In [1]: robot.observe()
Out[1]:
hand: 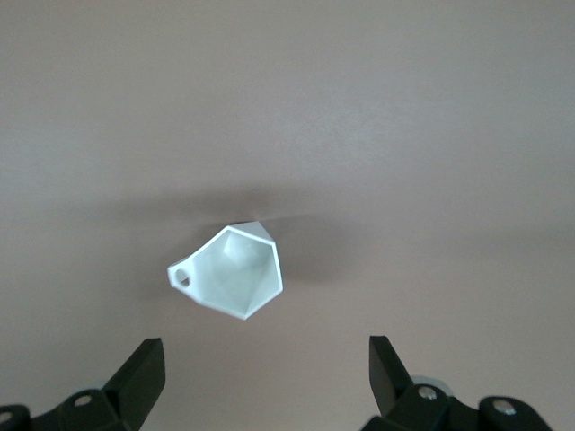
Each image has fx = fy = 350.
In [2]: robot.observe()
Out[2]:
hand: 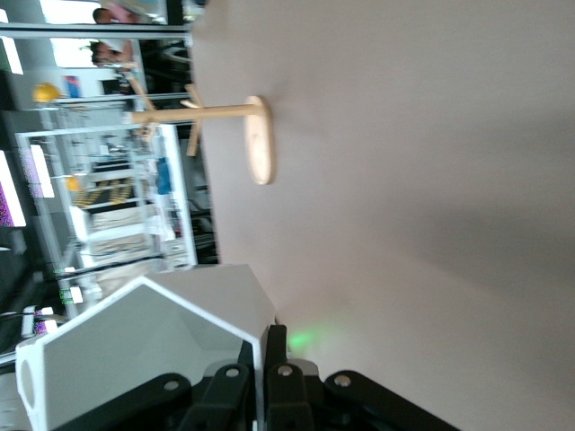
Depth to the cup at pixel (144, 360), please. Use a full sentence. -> The camera is separated from the cup at pixel (144, 360) by 16.8 centimeters.
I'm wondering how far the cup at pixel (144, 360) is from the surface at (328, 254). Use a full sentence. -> A straight line from the surface at (328, 254) to the cup at pixel (144, 360) would be 53.4 centimeters long.
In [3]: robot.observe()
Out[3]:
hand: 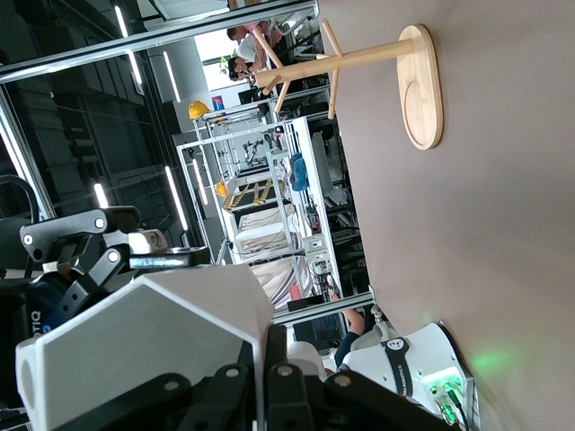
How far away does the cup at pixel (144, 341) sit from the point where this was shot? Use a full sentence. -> In camera coordinates, the cup at pixel (144, 341) has a depth of 16.3 centimeters.
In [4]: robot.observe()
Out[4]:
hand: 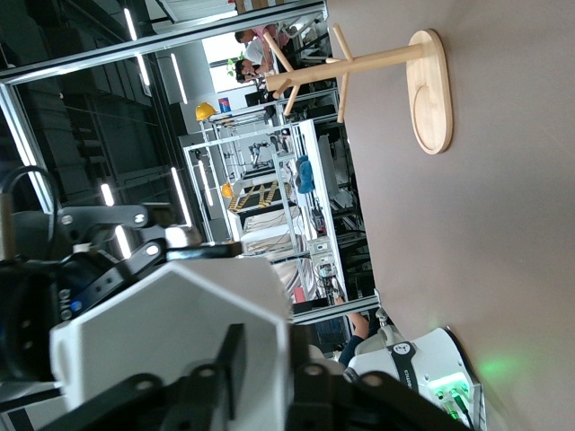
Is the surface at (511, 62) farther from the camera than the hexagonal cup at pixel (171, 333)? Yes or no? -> Yes
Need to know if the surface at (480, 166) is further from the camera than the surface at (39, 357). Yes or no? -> Yes
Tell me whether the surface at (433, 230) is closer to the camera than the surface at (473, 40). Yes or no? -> No
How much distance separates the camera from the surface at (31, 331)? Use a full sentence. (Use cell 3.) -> The picture puts the surface at (31, 331) at a depth of 22.3 centimeters.
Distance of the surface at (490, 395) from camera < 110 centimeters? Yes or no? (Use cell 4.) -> Yes
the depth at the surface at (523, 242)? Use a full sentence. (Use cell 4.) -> The surface at (523, 242) is at a depth of 49.0 centimeters.
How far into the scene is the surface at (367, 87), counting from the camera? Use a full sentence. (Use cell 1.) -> The camera sees the surface at (367, 87) at a depth of 37.8 centimeters.
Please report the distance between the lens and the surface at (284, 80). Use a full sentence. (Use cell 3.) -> The z-distance from the camera to the surface at (284, 80) is 62.1 centimeters.
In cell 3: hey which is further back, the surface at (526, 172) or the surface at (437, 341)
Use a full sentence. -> Between the surface at (526, 172) and the surface at (437, 341), the greater distance from the camera belongs to the surface at (437, 341).
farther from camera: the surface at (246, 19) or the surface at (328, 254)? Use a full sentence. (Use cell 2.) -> Ranking the surface at (246, 19) and the surface at (328, 254) by depth, the farther comes out as the surface at (246, 19).
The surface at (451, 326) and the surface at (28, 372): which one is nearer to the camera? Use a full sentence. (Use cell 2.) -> Comparing how far the surface at (451, 326) and the surface at (28, 372) are from the camera, the nearer is the surface at (28, 372).
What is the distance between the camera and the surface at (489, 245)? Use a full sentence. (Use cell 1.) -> The z-distance from the camera to the surface at (489, 245) is 40.3 centimeters.
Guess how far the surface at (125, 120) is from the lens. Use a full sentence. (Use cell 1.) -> The surface at (125, 120) appears at a camera distance of 38.3 centimeters.
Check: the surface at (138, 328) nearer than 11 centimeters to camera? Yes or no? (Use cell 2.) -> No
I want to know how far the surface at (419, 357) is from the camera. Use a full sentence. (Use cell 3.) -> The surface at (419, 357) sits 78.6 centimeters from the camera.
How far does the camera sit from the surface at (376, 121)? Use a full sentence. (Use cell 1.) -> Along the camera's viewing axis, the surface at (376, 121) is 38.3 centimeters out.
